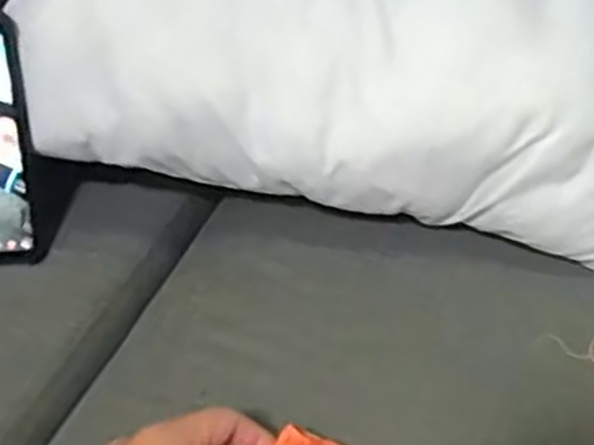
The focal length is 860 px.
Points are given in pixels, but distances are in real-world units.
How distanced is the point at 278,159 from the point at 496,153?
145mm

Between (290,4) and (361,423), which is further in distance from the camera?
(290,4)

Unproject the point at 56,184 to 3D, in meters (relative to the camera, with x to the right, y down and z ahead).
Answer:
(-0.164, -0.028, 0.637)

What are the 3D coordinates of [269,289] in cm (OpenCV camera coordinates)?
(-1.7, 4.4, 59.5)

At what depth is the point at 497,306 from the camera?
0.56 m

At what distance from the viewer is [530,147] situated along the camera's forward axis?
53.3 centimetres

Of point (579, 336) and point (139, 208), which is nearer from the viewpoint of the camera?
point (579, 336)

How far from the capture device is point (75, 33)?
1.874 ft

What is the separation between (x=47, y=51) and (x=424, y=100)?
246mm

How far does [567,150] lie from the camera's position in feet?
1.73

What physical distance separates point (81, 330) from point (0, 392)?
0.201 ft

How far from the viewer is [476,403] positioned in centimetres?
50.4

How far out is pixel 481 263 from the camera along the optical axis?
593mm

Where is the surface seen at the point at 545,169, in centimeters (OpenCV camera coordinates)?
(15.9, -3.4, 53.6)

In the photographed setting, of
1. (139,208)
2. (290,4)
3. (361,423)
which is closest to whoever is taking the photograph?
(361,423)

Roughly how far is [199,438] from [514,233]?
261 millimetres

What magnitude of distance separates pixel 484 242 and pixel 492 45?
144 mm

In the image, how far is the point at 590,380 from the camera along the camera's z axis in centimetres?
51.3

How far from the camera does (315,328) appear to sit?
57.2 centimetres

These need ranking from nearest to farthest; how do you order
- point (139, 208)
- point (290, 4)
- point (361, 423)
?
point (361, 423)
point (290, 4)
point (139, 208)

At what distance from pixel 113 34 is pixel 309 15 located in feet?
0.40

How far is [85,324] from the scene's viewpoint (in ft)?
1.95
